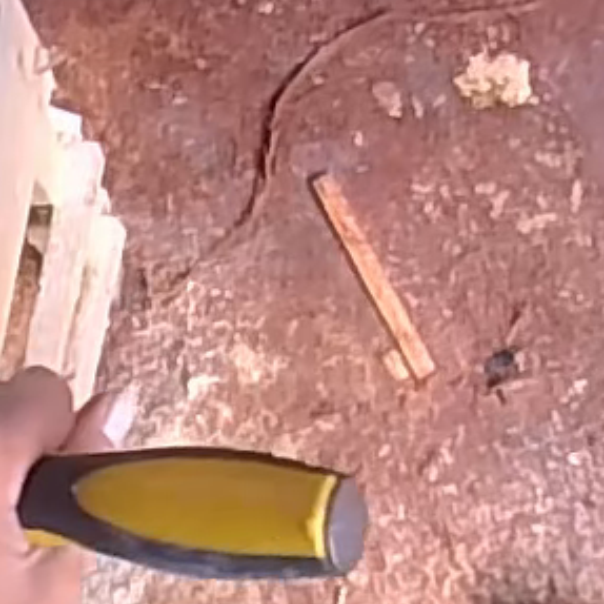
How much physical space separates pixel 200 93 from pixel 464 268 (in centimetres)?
36.3

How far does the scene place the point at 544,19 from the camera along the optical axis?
1.43m

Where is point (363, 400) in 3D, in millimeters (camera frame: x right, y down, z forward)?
(66, 105, 1328)

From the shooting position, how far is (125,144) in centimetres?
136.7

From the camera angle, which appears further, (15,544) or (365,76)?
(365,76)

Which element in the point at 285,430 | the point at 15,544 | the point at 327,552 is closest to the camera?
the point at 327,552

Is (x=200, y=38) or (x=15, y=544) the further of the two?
(x=200, y=38)

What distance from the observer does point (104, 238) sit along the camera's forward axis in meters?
1.07

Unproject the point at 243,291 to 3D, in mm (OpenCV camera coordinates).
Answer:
(-66, -13, 1339)

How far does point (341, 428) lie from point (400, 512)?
0.347ft

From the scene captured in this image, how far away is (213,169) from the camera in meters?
1.36

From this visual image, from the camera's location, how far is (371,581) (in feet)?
4.23

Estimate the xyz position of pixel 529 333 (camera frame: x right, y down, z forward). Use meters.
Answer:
(0.252, 0.033, 1.356)

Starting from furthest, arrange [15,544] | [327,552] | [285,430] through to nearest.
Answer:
[285,430], [15,544], [327,552]

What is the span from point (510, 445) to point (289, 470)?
1045 mm

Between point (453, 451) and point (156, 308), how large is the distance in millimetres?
357

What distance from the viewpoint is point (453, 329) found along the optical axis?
135.1cm

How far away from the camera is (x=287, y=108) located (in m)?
1.38

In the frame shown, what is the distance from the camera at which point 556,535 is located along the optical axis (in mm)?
1322

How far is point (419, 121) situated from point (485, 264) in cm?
18.2

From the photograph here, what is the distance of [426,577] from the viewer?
4.272ft

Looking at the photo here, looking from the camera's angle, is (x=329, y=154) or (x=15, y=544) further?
(x=329, y=154)

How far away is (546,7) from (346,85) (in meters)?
0.27
